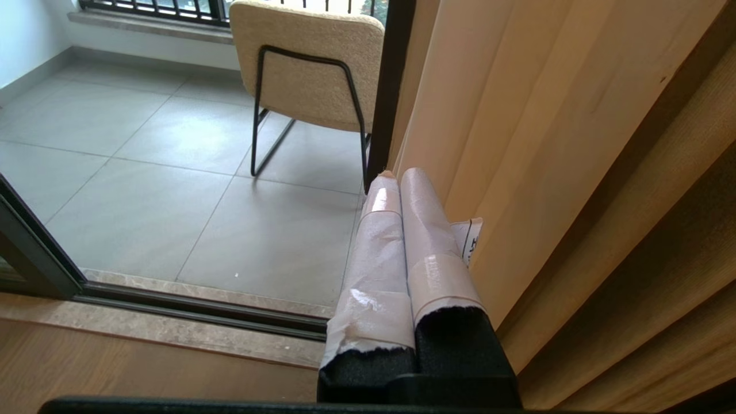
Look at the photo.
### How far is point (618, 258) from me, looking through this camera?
Point (618, 258) has a depth from the camera of 319 mm.

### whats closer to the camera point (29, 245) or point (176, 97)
Of point (176, 97) and point (29, 245), the one nearer the lens is point (29, 245).

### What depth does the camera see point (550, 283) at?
The distance from the camera to point (550, 283) is 383 mm.

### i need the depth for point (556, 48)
Along the camera's viewing axis, point (556, 48) is 300 mm out.

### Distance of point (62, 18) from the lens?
Point (62, 18) lies at roughly 2067 mm from the camera.

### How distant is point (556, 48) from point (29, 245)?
The segment joining point (29, 245) and point (556, 48) has a length of 1355 mm.

